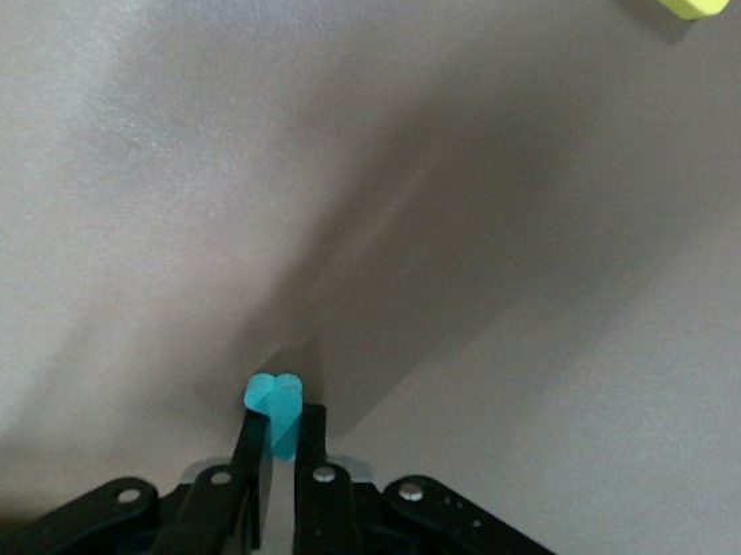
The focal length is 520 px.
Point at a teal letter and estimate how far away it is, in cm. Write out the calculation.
Position in the image: (274, 399)
Edges: (273, 375), (273, 456)
Apparent size = 456 - 375 = 81 px
True size ≈ 2.4 cm
Depth = focal length * true size / apparent size = 520 * 2.4 / 81 = 15.4 cm
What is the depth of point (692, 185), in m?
0.14
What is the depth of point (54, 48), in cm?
12.3
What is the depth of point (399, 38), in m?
0.13
